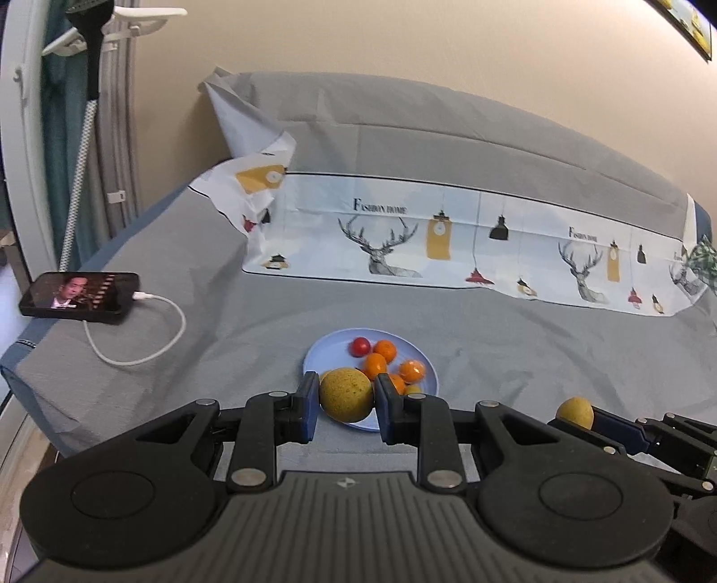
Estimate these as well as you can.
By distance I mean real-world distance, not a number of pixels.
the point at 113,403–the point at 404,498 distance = 296 millimeters.
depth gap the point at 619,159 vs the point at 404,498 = 652 millimeters.
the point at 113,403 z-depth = 238 millimeters.
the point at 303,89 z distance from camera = 649 millimeters.
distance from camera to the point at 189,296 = 409 millimeters.
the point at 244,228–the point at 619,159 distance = 1087 millimeters.
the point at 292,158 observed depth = 705 millimeters.
